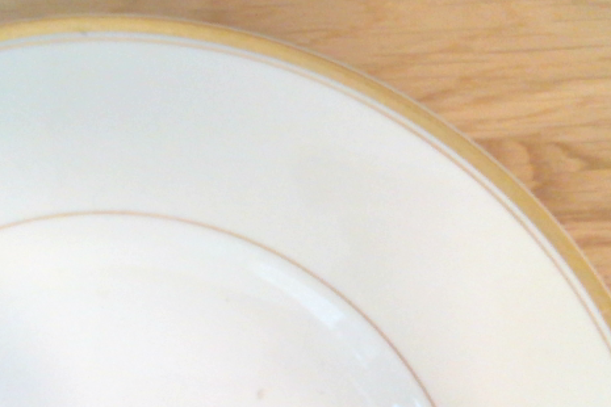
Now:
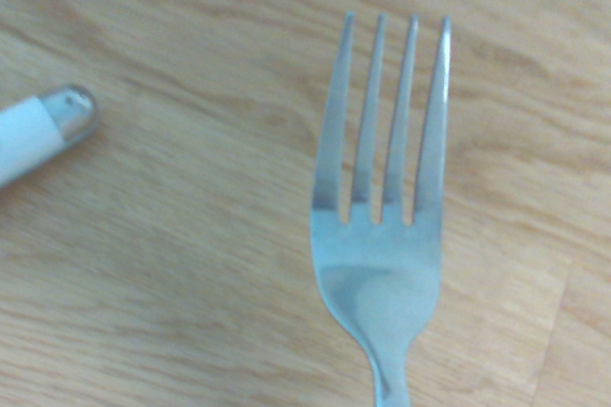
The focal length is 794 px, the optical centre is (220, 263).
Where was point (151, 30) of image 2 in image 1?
out of view
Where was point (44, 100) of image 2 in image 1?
out of view
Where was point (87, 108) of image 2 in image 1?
out of view
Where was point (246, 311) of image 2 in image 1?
out of view
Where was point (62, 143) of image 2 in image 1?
out of view
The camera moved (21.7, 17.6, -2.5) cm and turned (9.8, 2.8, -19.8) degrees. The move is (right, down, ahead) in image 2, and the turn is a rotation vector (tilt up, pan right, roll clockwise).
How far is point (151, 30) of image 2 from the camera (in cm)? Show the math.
In image 1: out of view, so can't triangulate
Depth ~ 20.8 cm
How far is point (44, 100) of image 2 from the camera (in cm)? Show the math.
In image 1: out of view, so can't triangulate
Depth ~ 19.0 cm
